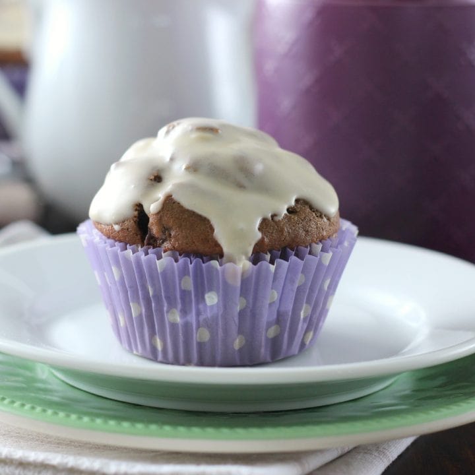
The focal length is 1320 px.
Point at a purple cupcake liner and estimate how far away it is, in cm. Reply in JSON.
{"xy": [216, 299], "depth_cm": 32.8}
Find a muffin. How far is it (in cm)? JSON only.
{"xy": [216, 247], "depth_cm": 32.4}
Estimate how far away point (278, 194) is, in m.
0.33
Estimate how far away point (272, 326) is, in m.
0.34
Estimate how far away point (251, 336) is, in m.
0.34
